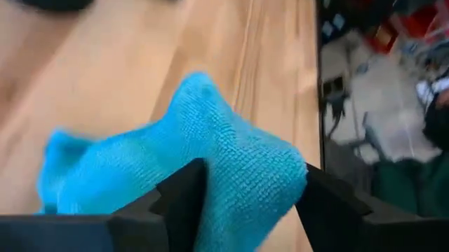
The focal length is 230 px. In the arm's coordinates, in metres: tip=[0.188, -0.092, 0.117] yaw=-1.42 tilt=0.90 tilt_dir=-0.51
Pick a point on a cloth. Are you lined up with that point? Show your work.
Cloth: pixel (238, 175)
Spot straight below the gripper: (247, 167)
Error right in the image ≈ -0.018 m
Error up in the image ≈ -0.006 m
Image right, in the arm's axes = (cos(yaw), sin(yaw)) = (cos(-1.42), sin(-1.42)) = (0.150, -0.989)
Image up, in the arm's axes = (-sin(yaw), cos(yaw)) = (0.989, 0.150)
Move = error right · image right + error up · image up = -0.018 · (0.150, -0.989) + (-0.006) · (0.989, 0.150) = (-0.009, 0.017) m
Target = tip + move = (0.188, -0.092) + (-0.009, 0.017) = (0.179, -0.075) m
Distance to move = √((-0.009)² + 0.017²) = 0.019 m
Lined up (within 0.02 m)? 0.019 < 0.02, so yes
